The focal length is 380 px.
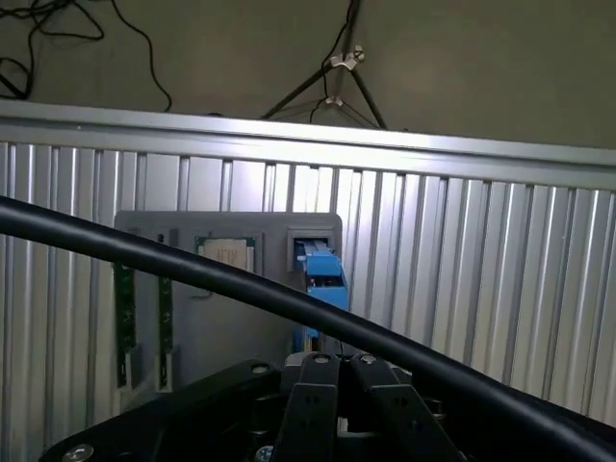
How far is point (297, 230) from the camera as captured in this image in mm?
331

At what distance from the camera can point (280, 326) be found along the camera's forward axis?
1.133 ft

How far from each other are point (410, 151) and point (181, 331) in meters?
0.268

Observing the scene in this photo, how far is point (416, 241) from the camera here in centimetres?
35.3

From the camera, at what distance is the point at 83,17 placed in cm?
118.6

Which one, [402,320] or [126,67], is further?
[126,67]

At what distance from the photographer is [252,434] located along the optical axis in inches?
4.01

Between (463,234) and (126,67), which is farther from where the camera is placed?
(126,67)

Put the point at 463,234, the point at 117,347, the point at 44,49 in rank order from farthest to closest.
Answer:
the point at 44,49 → the point at 463,234 → the point at 117,347

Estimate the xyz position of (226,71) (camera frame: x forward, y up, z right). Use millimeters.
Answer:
(1201, 521, -258)

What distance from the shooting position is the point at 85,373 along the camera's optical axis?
1.172 feet

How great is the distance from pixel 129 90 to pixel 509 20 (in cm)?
125.1

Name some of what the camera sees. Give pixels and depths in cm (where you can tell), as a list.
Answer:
- disk [320,272]: 18.4 cm
- grey holder [231,326]: 34.7 cm
- black cable [192,265]

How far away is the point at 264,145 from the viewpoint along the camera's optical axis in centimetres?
34.6

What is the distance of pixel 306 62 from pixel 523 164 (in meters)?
1.008

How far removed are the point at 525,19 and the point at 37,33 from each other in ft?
5.137

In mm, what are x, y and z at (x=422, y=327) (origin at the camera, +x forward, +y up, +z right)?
(357, -87, 108)

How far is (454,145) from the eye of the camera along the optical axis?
346 mm
